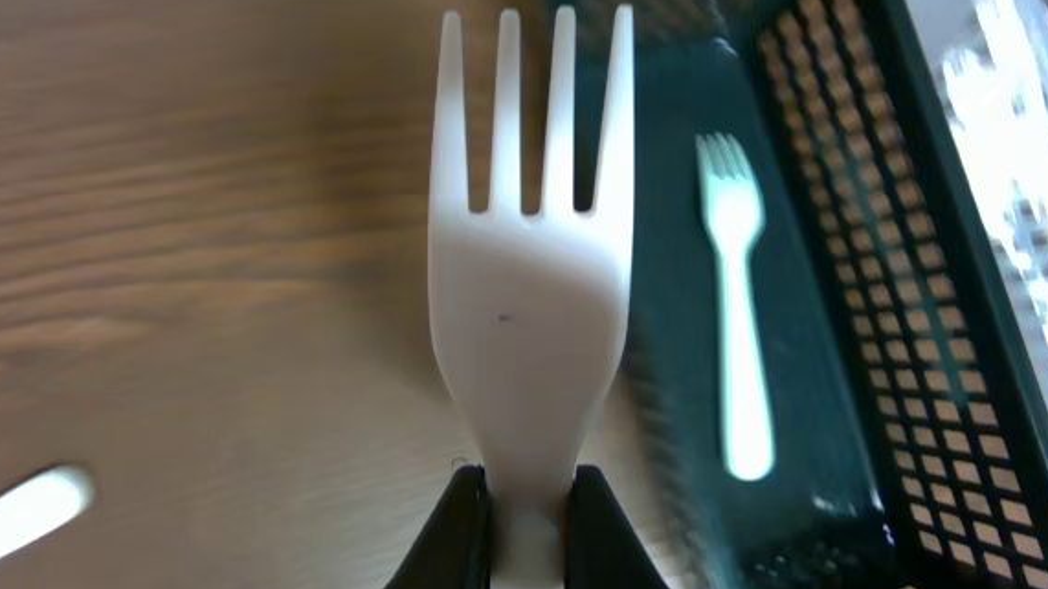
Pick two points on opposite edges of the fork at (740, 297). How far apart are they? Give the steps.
True size ≈ 16.1 cm
Endpoints: (726, 135), (757, 479)
Size in pixels = √((757 - 726)² + (479 - 135)²) = 345 px
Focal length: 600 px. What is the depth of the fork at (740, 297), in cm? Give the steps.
Depth = focal length · true size / size in pixels = 600 · 16.1 / 345 = 28.0 cm
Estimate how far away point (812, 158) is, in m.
0.267
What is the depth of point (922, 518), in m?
0.257
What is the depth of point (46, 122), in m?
0.259
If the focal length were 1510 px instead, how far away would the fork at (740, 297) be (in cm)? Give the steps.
Depth = focal length · true size / size in pixels = 1510 · 16.1 / 345 = 70.5 cm
